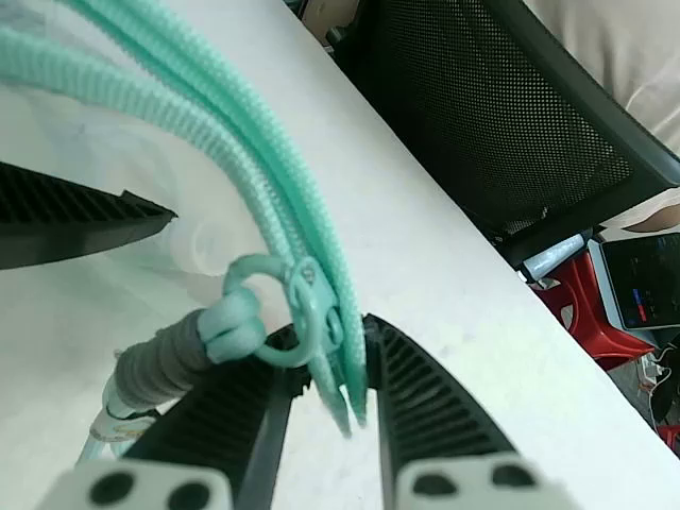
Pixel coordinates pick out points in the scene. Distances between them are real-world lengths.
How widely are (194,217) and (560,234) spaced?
0.477m

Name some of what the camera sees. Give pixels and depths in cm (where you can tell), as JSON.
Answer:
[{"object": "grey cord sleeve", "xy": [160, 367]}, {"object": "clear plastic pouch", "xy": [129, 159]}, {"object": "mint bead", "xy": [228, 324], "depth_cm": 10.7}, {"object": "mint-green slider", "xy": [317, 310], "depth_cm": 10.7}]

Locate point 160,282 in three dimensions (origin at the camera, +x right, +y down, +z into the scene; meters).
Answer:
(-0.123, 0.017, 0.308)

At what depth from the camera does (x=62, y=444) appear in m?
0.241

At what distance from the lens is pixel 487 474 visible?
7.7 cm

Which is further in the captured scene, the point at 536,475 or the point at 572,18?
the point at 572,18

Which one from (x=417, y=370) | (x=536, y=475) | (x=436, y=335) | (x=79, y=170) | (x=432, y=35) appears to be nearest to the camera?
(x=536, y=475)

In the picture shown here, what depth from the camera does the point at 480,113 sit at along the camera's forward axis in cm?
55.4

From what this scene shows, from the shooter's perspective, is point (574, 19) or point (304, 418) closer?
point (304, 418)

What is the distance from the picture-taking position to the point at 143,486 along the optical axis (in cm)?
7.1

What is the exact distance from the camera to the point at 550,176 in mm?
566

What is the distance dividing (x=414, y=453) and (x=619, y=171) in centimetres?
52.2

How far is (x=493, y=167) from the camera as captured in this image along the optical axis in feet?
1.985

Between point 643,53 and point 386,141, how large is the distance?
247mm

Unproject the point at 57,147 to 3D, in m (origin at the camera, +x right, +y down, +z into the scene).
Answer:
(-0.193, -0.071, 0.315)

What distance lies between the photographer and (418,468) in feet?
0.257

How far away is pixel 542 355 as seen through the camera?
0.481 meters

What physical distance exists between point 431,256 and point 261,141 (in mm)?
376
